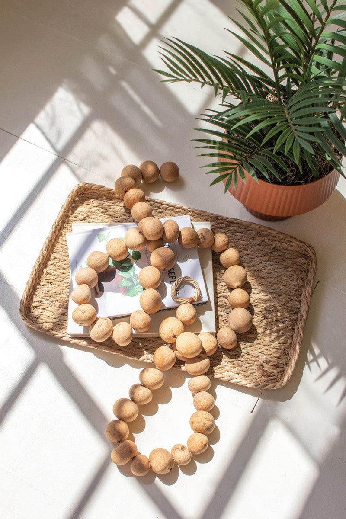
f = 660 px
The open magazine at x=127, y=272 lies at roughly 1.25 m from the camera.
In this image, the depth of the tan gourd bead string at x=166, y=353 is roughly 1.16 m.
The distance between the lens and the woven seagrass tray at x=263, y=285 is 1.26 m.
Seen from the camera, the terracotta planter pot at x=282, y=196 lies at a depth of 1.15 m.
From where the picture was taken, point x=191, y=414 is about 1.18 m away.
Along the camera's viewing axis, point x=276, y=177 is 1.12 m out.
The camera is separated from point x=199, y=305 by 1.23 m.
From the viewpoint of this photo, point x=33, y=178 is 1.36 m away.
